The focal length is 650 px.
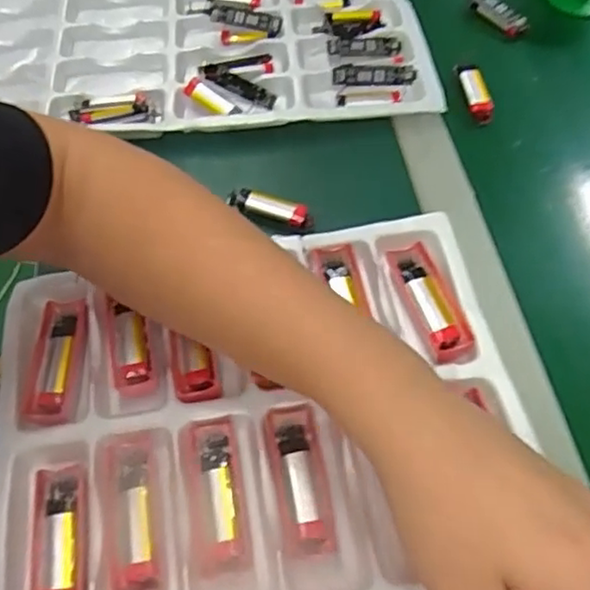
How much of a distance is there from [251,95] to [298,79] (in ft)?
0.143

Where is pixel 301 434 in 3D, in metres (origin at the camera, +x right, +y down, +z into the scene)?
(0.002, 0.080, 0.411)

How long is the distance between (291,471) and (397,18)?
1.399 feet

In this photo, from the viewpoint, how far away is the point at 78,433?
1.319 ft

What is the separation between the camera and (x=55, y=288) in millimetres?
453

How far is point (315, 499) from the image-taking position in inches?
15.30

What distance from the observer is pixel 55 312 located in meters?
0.441

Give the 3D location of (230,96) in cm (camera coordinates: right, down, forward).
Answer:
(-5.7, -17.7, 55.9)

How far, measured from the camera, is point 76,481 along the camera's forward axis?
0.393 m

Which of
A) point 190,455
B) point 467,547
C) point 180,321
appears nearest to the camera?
point 467,547

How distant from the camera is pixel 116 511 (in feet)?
1.265

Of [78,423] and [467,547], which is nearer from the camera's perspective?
[467,547]

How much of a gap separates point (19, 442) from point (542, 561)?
0.933 feet

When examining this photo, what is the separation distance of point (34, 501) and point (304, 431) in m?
0.160

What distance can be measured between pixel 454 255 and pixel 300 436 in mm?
169

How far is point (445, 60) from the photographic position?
66.5cm

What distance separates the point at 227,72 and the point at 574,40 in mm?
344

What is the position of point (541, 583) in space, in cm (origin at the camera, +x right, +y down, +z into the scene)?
(9.5, 11.0, 28.9)

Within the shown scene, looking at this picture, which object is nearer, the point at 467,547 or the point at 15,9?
the point at 467,547

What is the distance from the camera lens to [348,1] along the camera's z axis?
0.630 meters

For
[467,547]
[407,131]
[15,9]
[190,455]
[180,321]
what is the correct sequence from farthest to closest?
[15,9] > [407,131] > [190,455] > [180,321] > [467,547]

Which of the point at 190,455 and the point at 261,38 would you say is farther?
the point at 261,38

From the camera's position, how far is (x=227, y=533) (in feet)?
1.251
